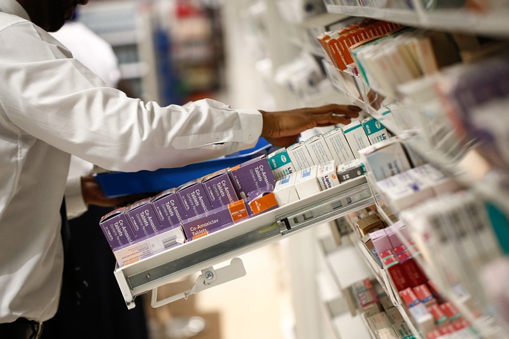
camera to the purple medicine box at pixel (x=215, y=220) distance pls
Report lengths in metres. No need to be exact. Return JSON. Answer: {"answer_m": 1.2}
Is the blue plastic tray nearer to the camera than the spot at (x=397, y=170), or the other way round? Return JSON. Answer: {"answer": "spot at (x=397, y=170)"}
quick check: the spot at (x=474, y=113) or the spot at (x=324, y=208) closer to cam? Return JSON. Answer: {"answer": "spot at (x=474, y=113)"}
